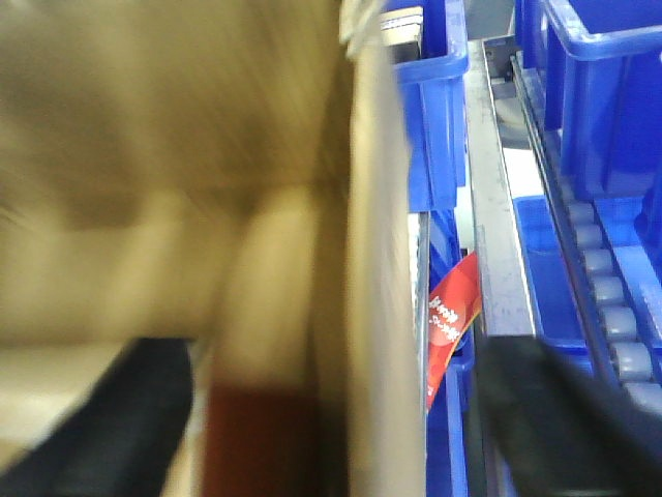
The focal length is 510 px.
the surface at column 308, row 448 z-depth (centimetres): 29.3
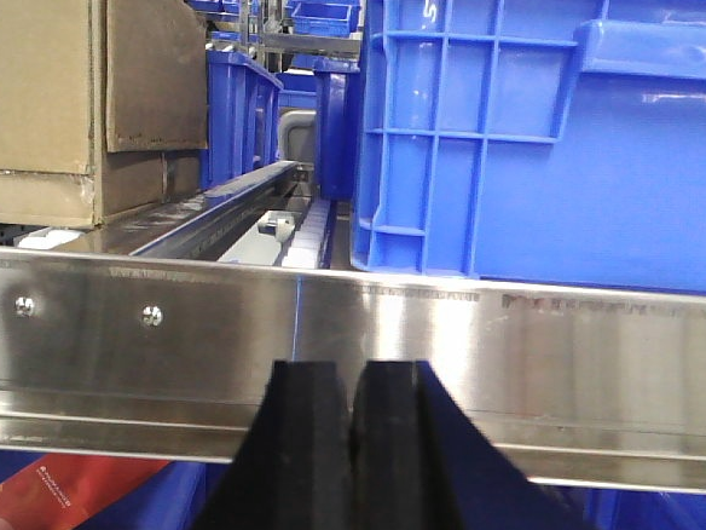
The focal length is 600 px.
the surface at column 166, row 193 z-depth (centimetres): 58.0
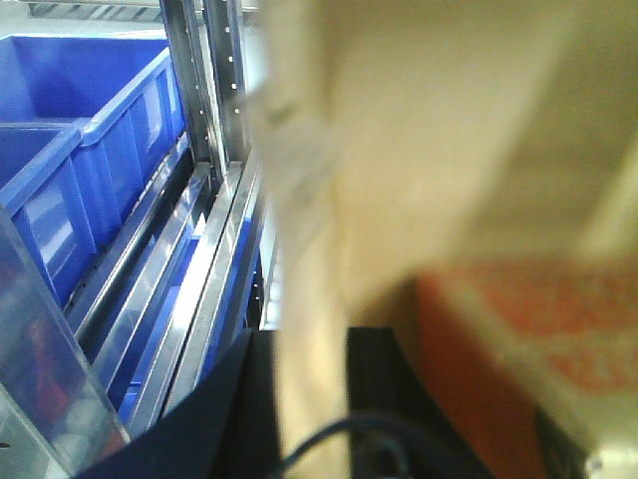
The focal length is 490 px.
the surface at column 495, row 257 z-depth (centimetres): 19.0
